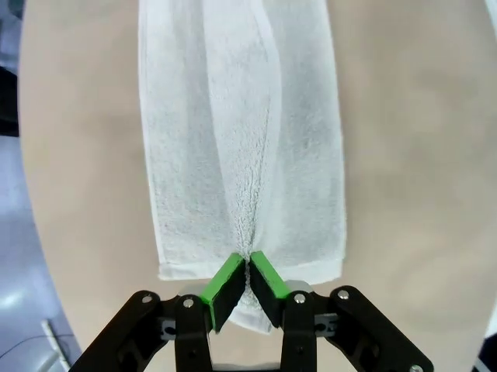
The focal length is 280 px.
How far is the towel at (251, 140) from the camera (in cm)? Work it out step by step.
Physical span ≈ 17.9 cm
Endpoints: (144, 144), (340, 137)
Span in pixels = sqrt((340 - 144)^2 + (144 - 137)^2) = 196 px
Depth = focal length * physical span / span in pixels = 280 * 17.9 / 196 = 25.6 cm
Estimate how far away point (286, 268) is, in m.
0.26
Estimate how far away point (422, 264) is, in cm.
26.0
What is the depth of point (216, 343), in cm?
28.4
